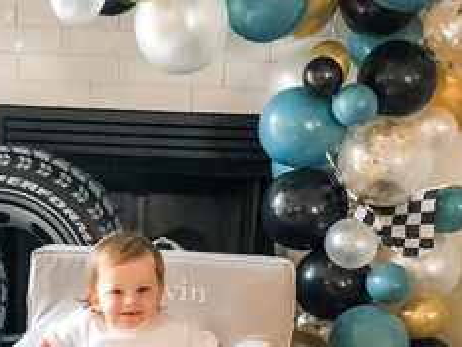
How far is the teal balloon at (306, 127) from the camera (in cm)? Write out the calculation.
Edge pixels: (257, 130), (344, 130)
Physical size ~ 24.8 cm
Apparent size = 344 - 257 = 87 px
Focal length ~ 770 px
Distance = focal length * physical size / apparent size = 770 * 24.8 / 87 = 219.5 cm
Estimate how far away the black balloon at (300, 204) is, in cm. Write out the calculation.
Edge pixels: (262, 209), (348, 209)
Physical size ~ 25.3 cm
Apparent size = 348 - 262 = 86 px
Distance = focal length * physical size / apparent size = 770 * 25.3 / 86 = 226.5 cm
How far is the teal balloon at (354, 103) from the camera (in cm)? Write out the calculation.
Edge pixels: (330, 106), (378, 105)
Physical size ~ 12.8 cm
Apparent size = sqrt((378 - 330)**2 + (106 - 105)**2) = 48 px
Distance = focal length * physical size / apparent size = 770 * 12.8 / 48 = 205.3 cm
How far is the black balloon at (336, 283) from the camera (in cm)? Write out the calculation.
Edge pixels: (296, 286), (365, 286)
Physical size ~ 20.6 cm
Apparent size = 365 - 296 = 69 px
Distance = focal length * physical size / apparent size = 770 * 20.6 / 69 = 229.9 cm
